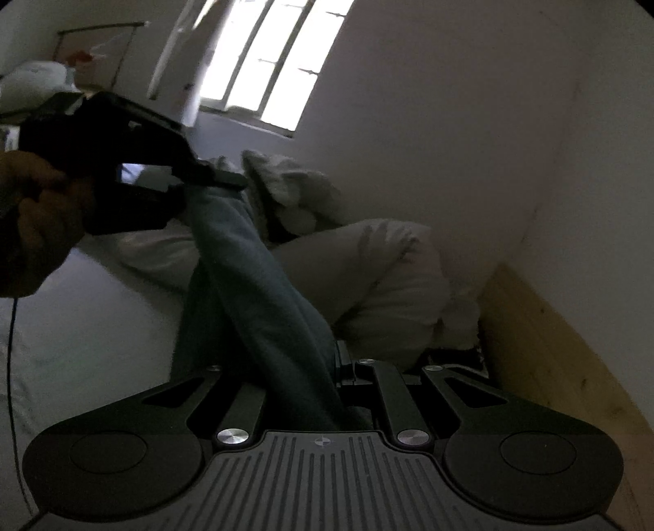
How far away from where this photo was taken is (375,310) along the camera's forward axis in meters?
0.84

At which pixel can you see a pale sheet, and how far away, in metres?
(94,319), 0.580 metres

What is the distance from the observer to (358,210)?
1.23 metres

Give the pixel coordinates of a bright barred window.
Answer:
(266,65)

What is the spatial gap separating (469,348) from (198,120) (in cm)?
148.5

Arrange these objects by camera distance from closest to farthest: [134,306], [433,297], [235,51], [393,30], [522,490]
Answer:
[522,490], [134,306], [433,297], [393,30], [235,51]

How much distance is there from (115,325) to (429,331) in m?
0.81

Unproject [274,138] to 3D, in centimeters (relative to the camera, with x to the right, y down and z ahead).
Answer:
(-20.0, -58.4, 122.4)

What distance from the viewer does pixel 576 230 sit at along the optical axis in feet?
2.39

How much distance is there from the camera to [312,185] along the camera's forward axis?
84.9 centimetres

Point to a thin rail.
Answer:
(103, 26)

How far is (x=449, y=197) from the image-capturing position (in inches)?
44.24

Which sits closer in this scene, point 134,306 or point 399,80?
point 134,306

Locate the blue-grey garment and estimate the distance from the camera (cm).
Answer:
(261, 294), 9.6 cm

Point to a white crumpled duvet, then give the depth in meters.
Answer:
(379, 278), 0.844 meters

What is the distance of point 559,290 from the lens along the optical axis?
744 millimetres

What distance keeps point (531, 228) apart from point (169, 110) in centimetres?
168.6

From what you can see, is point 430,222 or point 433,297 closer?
point 433,297

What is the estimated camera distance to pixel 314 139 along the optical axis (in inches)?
46.85

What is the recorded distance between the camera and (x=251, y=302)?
0.314 feet

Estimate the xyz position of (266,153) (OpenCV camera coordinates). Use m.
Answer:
(-0.237, -0.526, 1.251)

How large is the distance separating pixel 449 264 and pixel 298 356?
48.81 inches
